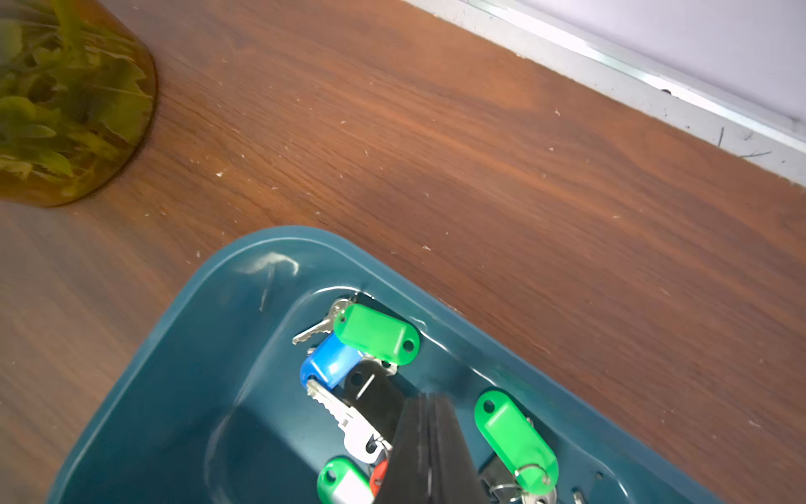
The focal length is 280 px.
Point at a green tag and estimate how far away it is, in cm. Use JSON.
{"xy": [342, 485], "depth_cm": 15.1}
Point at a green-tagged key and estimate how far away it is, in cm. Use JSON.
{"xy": [513, 438], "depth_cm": 14.6}
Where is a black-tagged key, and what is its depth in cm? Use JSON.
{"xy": [373, 396], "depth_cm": 15.8}
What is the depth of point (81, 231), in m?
0.20
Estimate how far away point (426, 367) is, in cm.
16.3
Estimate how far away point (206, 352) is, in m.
0.13
